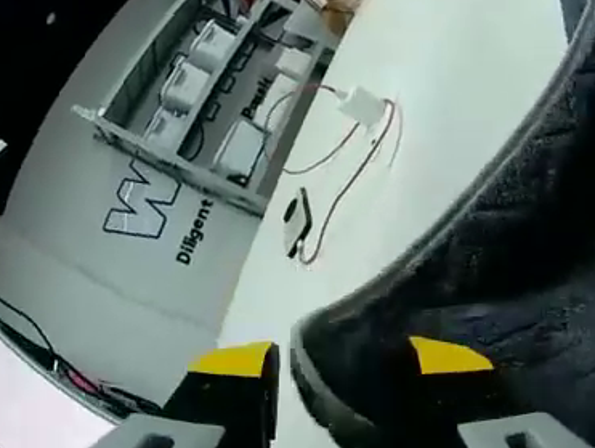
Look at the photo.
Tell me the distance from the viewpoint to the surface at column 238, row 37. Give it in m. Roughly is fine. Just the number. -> 2.1
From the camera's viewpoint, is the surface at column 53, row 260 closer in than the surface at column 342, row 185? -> Nope.
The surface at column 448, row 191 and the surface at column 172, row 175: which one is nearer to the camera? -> surface at column 448, row 191
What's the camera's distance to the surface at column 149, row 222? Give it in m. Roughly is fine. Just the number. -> 2.4
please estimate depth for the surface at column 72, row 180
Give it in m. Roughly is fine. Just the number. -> 2.2
